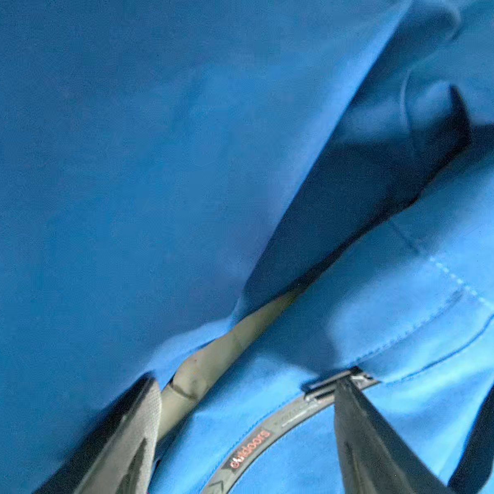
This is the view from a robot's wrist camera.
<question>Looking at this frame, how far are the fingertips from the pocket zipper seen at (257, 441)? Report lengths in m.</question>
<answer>approximately 0.03 meters</answer>
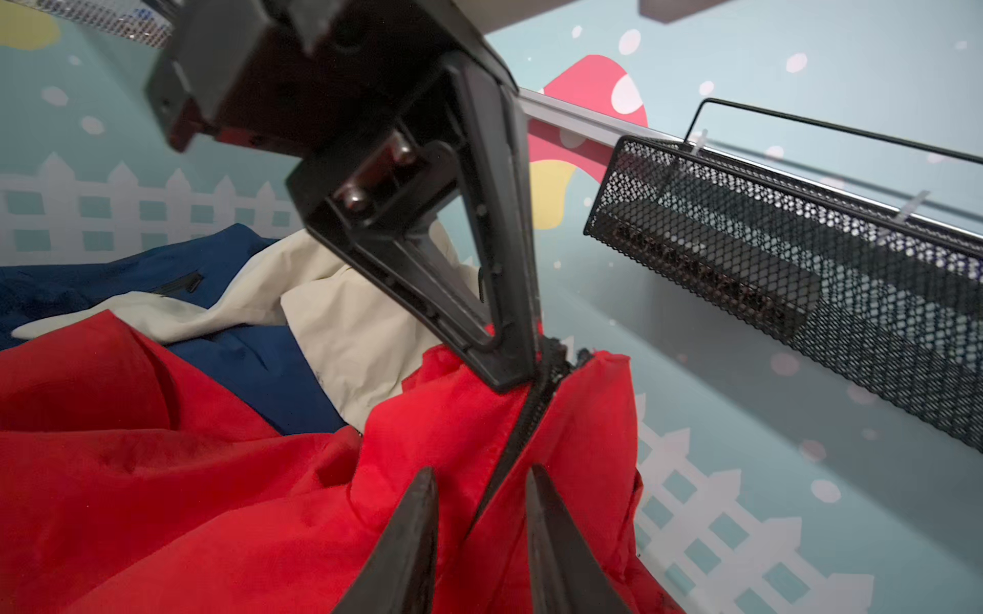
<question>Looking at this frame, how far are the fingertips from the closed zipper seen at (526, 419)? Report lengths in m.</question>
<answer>approximately 0.02 meters</answer>
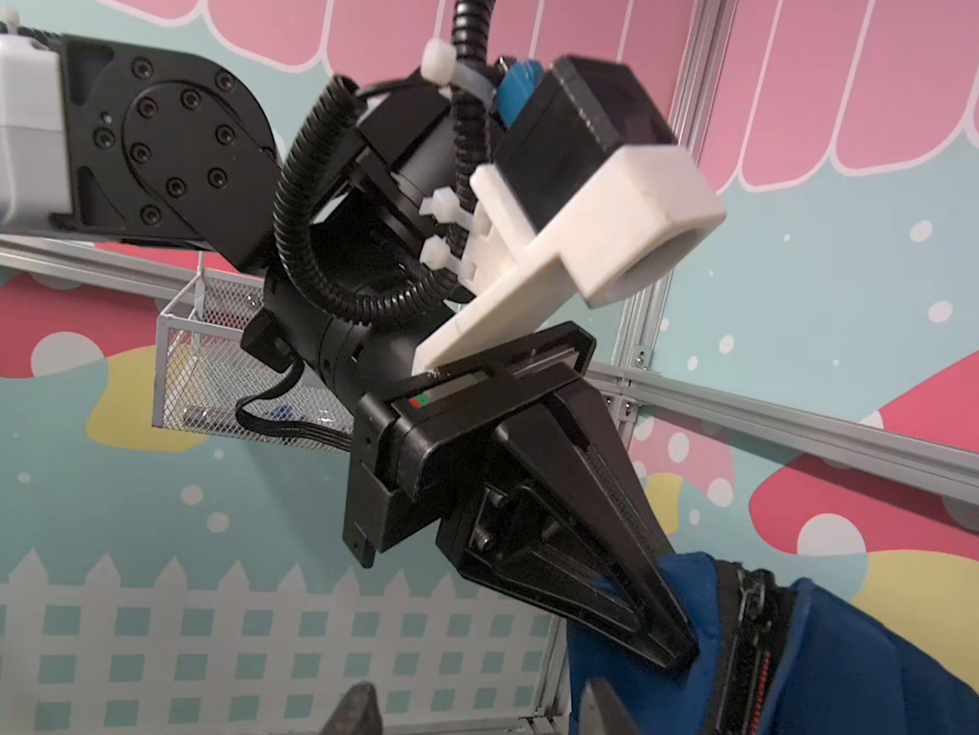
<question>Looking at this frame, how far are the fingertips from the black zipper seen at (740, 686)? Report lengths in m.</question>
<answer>approximately 0.07 meters</answer>
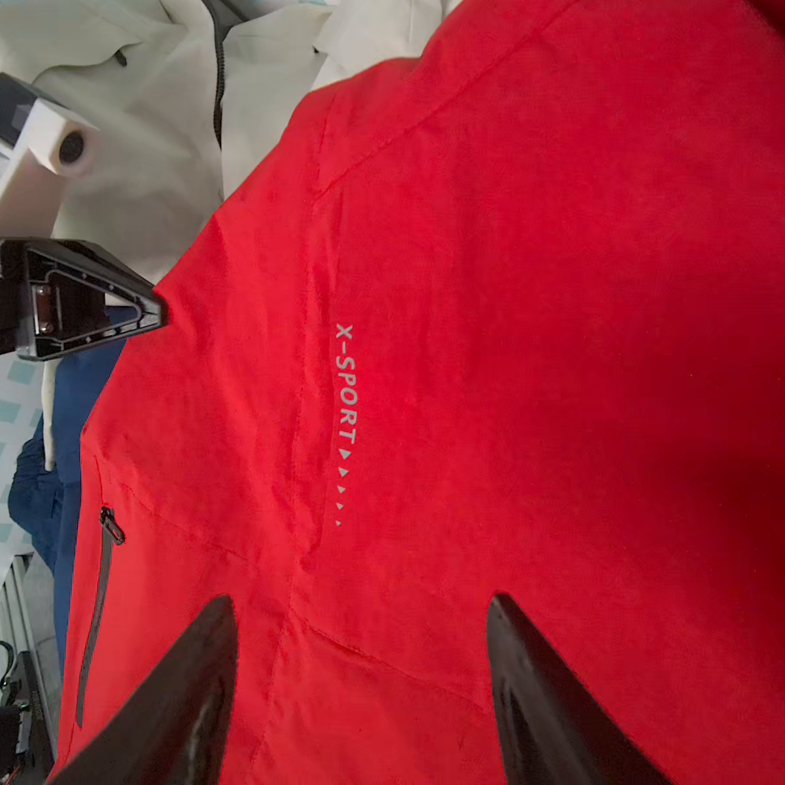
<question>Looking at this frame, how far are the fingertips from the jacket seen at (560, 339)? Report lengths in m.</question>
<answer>approximately 0.10 meters</answer>
